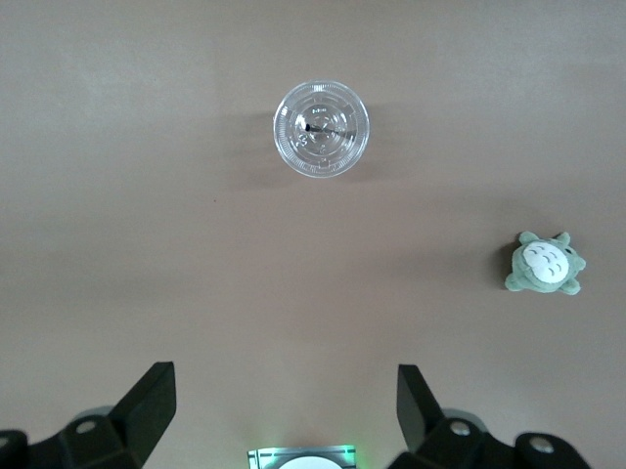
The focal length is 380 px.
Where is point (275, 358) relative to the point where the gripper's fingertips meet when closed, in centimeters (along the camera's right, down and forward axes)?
(-5.6, 14.4, 46.5)

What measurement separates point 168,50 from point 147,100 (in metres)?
0.071

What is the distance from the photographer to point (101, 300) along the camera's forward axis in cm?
59.4

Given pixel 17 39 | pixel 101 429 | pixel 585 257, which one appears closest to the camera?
pixel 101 429

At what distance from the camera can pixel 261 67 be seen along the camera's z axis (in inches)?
19.75

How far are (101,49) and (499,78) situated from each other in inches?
20.94

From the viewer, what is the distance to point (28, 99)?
0.507 m

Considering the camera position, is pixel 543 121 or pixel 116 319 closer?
pixel 543 121

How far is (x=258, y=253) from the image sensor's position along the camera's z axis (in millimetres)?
576

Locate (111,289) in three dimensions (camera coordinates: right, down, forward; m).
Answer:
(-0.319, 0.084, 0.589)

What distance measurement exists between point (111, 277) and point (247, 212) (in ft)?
0.790

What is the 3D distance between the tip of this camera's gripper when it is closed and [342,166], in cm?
27.5

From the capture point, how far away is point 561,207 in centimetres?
56.3

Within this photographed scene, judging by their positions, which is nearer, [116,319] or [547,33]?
[547,33]

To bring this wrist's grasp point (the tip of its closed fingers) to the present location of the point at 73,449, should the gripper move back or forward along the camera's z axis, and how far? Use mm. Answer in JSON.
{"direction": "back", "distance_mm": 67}

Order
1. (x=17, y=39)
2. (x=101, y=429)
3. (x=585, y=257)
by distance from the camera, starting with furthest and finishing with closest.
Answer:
(x=585, y=257), (x=17, y=39), (x=101, y=429)

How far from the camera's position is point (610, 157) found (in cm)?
54.2

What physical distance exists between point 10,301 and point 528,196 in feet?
2.673

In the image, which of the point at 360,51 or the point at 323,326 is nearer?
the point at 360,51

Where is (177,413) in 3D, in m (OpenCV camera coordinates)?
(-0.242, 0.312, 0.659)

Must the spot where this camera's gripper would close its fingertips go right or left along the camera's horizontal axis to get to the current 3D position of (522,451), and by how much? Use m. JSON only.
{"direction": "right", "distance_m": 0.063}

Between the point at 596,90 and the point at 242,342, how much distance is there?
25.15 inches

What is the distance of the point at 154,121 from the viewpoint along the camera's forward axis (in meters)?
0.518

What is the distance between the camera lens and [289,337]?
619mm

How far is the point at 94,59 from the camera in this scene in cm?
49.4

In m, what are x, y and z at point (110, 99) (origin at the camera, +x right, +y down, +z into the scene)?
(-0.279, -0.186, 0.509)

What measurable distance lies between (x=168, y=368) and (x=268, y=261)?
43.6 centimetres
